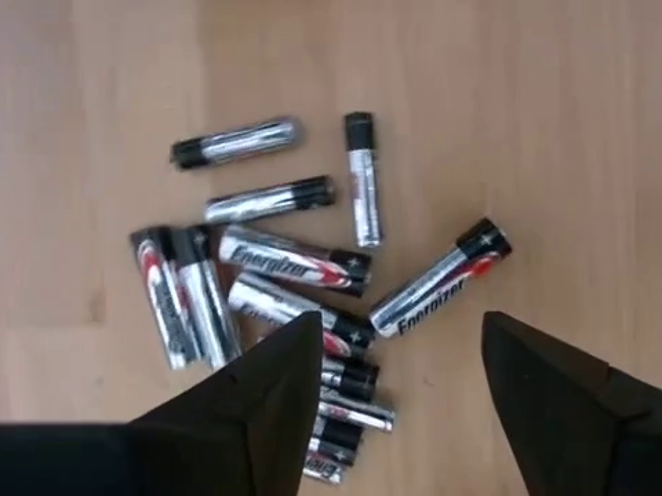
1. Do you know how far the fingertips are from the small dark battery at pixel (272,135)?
0.078 meters
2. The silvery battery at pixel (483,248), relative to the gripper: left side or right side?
right
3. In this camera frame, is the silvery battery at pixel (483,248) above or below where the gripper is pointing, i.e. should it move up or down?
up
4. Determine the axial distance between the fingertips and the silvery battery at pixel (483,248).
0.031 meters
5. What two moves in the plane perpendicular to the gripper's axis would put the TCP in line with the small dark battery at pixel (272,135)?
0.042 meters to the left; 0.042 meters up
